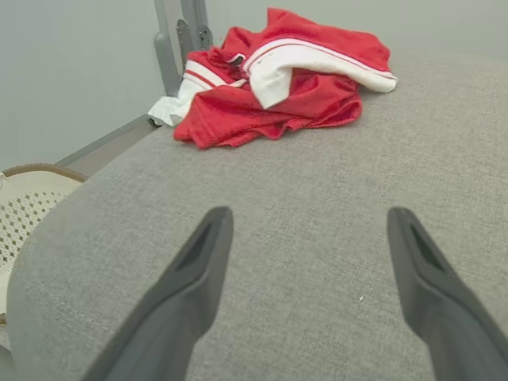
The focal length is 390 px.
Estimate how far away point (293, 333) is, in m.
0.197
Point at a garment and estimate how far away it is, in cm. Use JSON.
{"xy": [271, 84], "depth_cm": 29.1}
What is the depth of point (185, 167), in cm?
29.4
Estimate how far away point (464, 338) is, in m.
0.069
